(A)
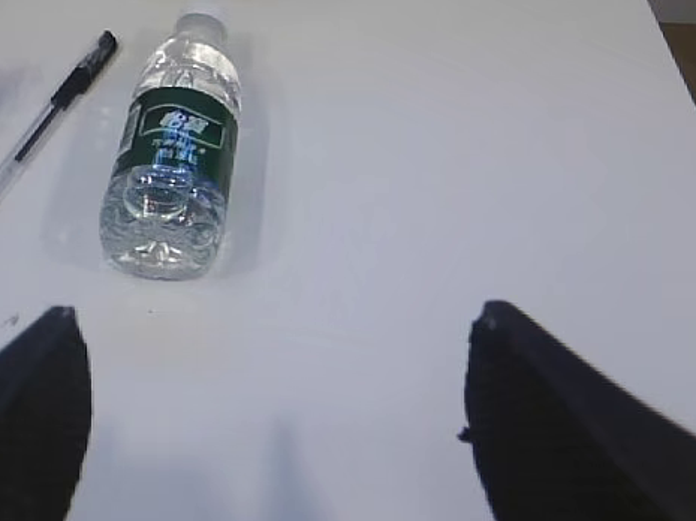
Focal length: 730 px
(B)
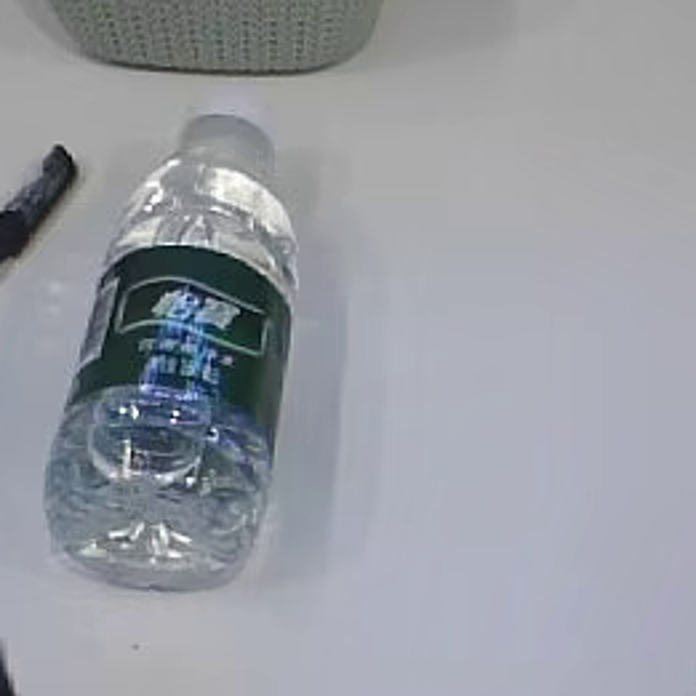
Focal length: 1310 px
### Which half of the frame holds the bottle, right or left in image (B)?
left

